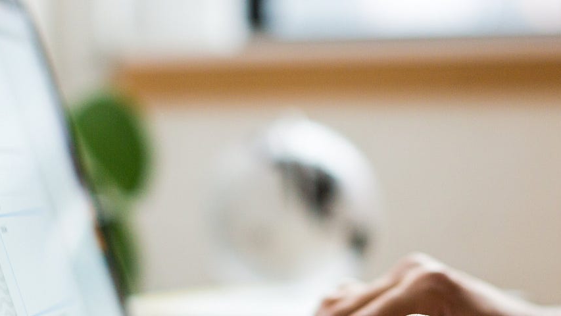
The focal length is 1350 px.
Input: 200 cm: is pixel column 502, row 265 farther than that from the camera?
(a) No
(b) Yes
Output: a
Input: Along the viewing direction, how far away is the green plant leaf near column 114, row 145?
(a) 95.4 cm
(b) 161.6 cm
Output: a
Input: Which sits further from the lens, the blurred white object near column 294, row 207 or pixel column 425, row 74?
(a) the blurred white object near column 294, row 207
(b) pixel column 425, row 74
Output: b
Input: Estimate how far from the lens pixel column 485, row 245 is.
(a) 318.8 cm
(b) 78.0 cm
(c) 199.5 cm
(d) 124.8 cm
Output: d
